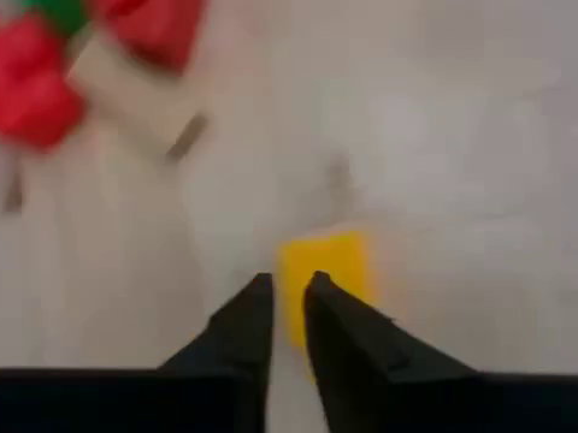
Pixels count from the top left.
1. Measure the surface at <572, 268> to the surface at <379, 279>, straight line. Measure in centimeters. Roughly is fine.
7 cm.
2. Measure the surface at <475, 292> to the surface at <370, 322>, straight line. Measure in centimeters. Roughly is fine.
10 cm.
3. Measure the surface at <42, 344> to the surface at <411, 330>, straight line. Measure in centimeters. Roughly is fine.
18 cm.
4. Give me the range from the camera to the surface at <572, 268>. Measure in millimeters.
152 mm.
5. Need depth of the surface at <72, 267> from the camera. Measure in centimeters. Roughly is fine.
19 cm.
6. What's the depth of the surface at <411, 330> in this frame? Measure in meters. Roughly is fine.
0.16 m.
